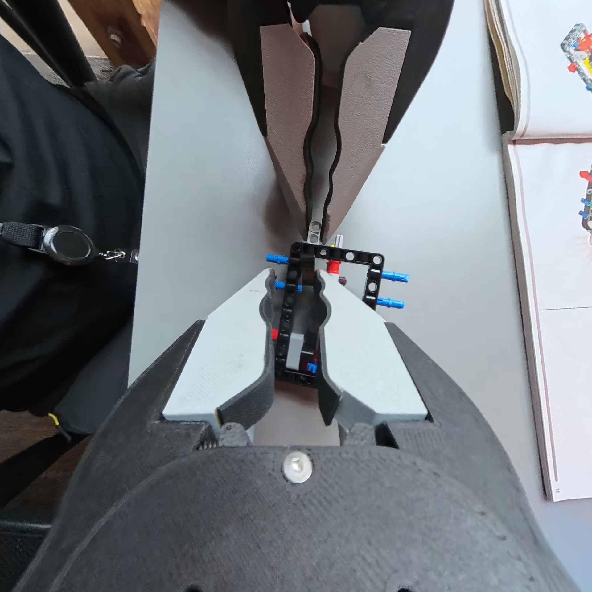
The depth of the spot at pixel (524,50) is 188 millimeters.
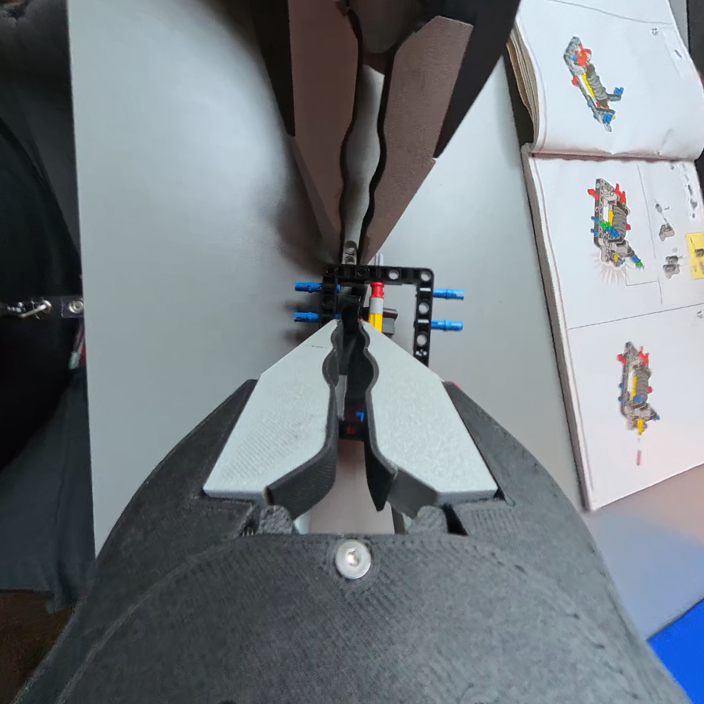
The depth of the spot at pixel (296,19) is 104 millimeters.
